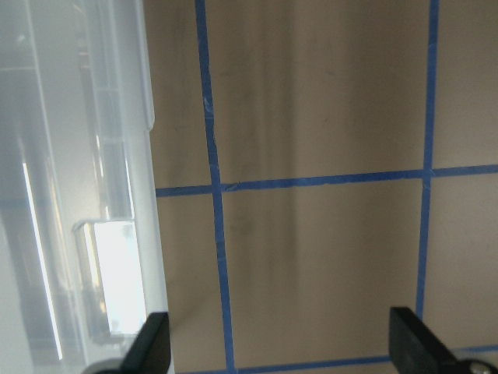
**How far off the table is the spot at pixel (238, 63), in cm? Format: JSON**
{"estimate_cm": 0.0}

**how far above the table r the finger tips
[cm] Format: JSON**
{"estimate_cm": 24.6}

